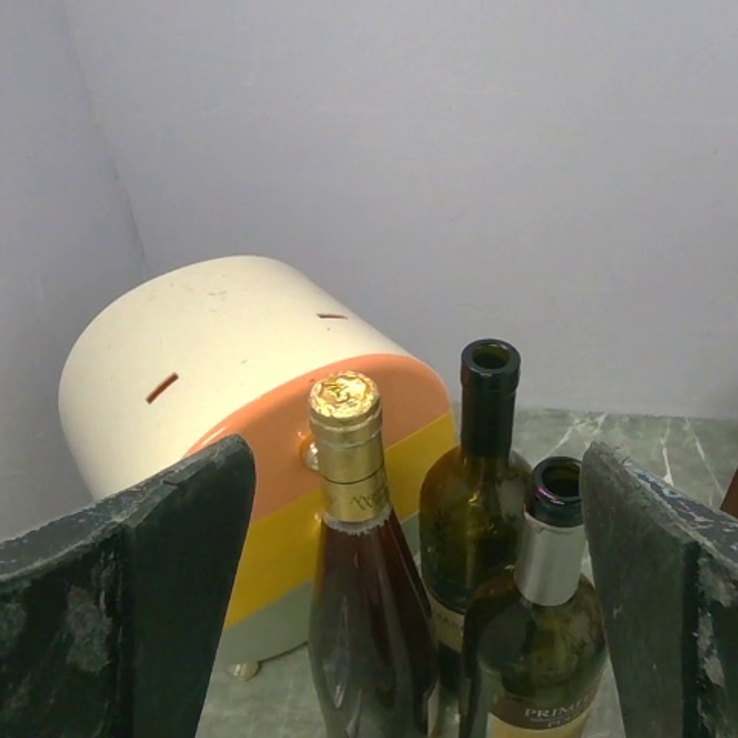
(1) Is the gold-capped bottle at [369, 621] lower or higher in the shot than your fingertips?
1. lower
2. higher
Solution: 1
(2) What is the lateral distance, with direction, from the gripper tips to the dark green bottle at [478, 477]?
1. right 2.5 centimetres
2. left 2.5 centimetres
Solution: 1
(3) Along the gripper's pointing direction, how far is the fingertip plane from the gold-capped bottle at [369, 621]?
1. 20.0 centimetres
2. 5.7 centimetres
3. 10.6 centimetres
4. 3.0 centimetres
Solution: 4
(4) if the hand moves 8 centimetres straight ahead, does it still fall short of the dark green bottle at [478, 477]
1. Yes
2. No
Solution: 1
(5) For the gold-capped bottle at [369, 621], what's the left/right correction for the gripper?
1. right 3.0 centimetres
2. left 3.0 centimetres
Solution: 2
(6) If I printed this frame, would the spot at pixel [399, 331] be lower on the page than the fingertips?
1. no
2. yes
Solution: 1
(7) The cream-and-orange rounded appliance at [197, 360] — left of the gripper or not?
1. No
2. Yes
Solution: 2
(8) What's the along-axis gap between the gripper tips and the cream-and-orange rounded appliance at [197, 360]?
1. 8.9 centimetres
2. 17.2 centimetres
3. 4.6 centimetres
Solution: 2
